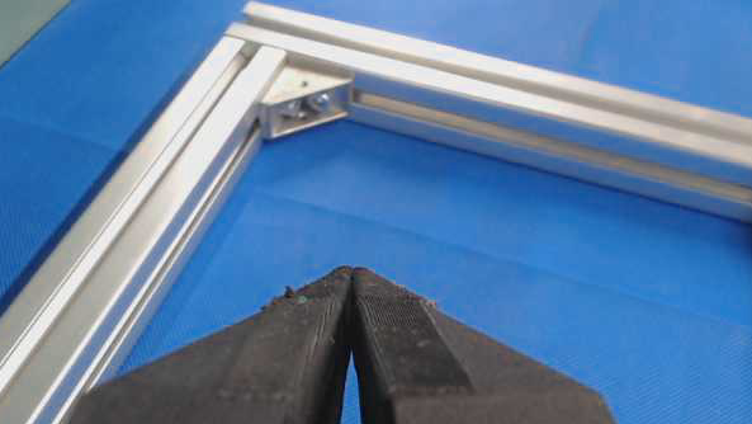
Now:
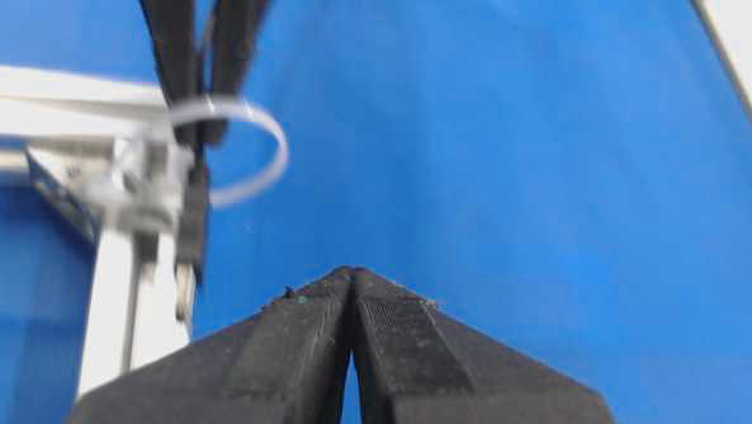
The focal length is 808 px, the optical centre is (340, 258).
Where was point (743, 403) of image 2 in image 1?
out of view
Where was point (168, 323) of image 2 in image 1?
out of view
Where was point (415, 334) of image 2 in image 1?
on the gripper
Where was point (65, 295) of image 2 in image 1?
out of view
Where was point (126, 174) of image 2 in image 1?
out of view
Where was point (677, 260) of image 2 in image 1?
out of view
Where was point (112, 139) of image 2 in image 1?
out of view
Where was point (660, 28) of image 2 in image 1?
out of view
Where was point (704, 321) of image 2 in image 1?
out of view
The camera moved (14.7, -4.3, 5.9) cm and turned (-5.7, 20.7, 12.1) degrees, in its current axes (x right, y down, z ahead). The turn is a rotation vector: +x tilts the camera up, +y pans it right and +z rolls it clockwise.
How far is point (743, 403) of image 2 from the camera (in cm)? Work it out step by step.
Match in image 1: out of view, so can't triangulate
Estimated depth ≈ 29.5 cm
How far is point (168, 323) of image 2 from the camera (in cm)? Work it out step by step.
Match in image 1: out of view, so can't triangulate
Estimated depth ≈ 23.9 cm
